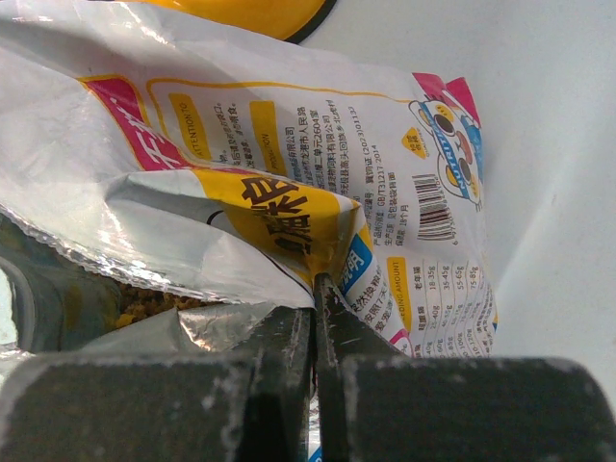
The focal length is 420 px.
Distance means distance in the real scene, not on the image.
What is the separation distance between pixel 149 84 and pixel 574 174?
0.323 metres

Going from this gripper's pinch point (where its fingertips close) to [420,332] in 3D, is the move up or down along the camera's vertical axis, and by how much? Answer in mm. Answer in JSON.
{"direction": "down", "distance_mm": 32}

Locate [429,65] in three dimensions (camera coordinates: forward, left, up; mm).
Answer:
(341, -101, 137)

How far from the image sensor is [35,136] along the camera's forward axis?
0.376 feet

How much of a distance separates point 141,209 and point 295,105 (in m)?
0.073

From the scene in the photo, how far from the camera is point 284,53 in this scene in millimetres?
164

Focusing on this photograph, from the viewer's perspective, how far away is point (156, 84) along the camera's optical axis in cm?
14.3

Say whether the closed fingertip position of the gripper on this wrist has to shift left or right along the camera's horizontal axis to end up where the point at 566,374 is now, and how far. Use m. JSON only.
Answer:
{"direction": "right", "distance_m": 0.019}

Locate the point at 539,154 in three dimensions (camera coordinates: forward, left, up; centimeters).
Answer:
(32.8, -18.6, 6.2)

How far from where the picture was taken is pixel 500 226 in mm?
327

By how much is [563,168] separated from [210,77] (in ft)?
0.984

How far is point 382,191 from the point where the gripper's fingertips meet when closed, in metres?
0.054

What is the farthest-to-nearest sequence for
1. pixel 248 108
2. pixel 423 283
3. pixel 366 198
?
1. pixel 423 283
2. pixel 366 198
3. pixel 248 108

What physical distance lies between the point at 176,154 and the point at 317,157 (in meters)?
0.053

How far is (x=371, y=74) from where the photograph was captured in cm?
19.5

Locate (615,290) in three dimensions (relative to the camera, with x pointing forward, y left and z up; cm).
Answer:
(31.6, -24.0, -4.6)

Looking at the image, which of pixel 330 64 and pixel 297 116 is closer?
pixel 297 116

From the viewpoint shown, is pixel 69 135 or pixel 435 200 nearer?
pixel 69 135

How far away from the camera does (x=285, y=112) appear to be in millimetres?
154

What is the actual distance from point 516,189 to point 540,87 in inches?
3.43

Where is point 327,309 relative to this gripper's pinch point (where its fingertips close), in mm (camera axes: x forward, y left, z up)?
(-44, -3, -2)

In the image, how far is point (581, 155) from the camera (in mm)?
325

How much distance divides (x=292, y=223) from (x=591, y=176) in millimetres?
302

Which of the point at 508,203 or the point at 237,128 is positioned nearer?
the point at 237,128

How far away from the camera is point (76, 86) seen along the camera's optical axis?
126 mm

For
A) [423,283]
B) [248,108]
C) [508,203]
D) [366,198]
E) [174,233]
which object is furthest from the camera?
[508,203]

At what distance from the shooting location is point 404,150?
185 mm
